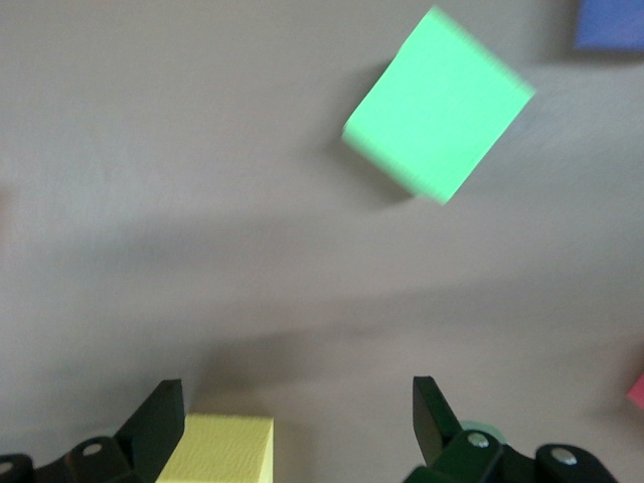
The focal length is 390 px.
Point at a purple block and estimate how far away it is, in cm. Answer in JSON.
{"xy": [611, 24], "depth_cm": 21.5}
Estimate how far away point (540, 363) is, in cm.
25.6
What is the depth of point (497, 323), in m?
0.252
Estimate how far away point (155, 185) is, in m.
0.241
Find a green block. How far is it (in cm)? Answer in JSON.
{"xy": [446, 98], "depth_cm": 17.3}
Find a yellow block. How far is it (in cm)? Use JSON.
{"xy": [219, 448], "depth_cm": 23.0}
